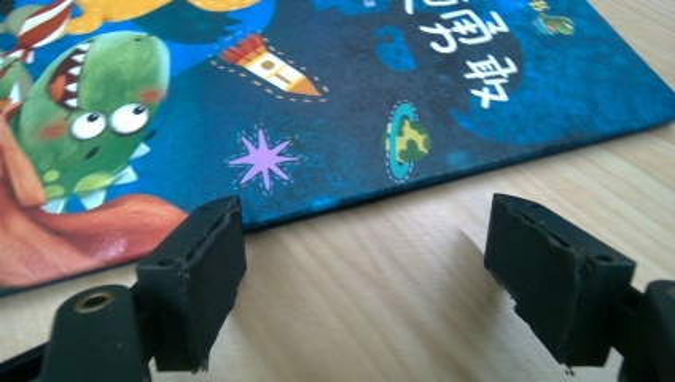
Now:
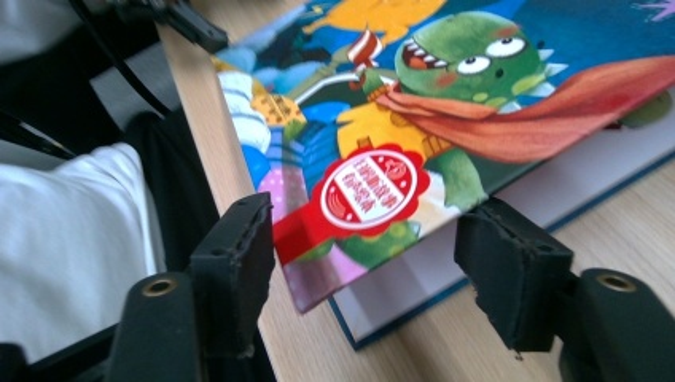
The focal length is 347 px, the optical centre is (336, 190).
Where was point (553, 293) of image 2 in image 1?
on the gripper
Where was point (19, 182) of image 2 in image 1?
out of view
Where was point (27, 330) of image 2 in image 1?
out of view
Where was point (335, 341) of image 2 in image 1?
out of view
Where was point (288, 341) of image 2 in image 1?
out of view
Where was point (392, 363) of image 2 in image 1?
out of view
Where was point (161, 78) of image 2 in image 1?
out of view
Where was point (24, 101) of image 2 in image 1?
out of view
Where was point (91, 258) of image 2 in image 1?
out of view
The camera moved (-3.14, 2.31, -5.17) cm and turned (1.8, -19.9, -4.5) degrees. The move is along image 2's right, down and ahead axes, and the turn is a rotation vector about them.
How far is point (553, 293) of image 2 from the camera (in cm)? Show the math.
In image 1: it moves with the camera, so can't triangulate
Depth ≈ 6.6 cm
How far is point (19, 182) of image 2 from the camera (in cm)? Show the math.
In image 1: out of view, so can't triangulate
Depth ≈ 24.6 cm
